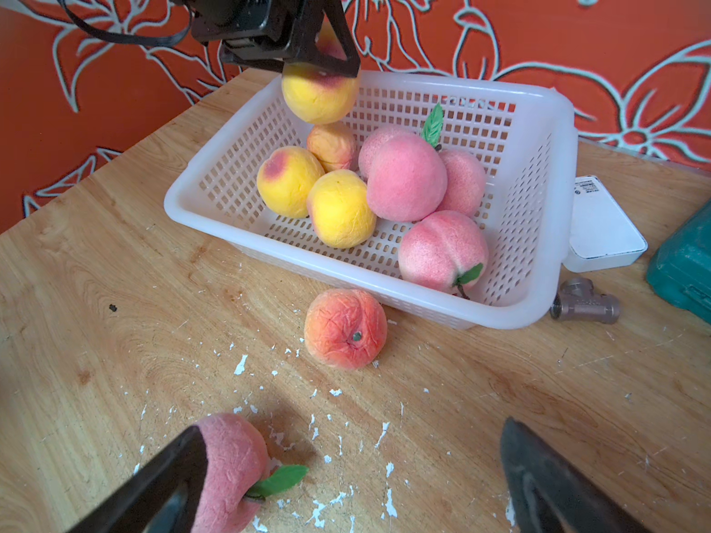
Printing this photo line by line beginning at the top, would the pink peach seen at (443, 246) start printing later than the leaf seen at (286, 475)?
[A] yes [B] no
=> B
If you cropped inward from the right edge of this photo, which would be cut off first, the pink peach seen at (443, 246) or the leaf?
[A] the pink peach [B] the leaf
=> A
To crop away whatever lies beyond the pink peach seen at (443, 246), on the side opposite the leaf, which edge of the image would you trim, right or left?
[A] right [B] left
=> A
